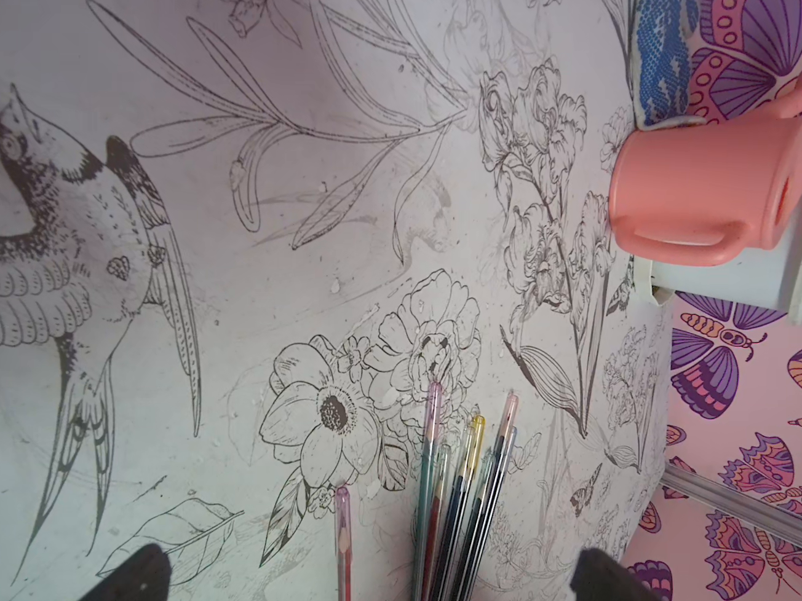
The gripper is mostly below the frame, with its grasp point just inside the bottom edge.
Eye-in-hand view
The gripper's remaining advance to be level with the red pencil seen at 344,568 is 10.9 cm.
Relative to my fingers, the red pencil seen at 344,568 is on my left.
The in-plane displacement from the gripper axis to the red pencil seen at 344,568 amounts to 1.9 cm to the left and 15.2 cm down.
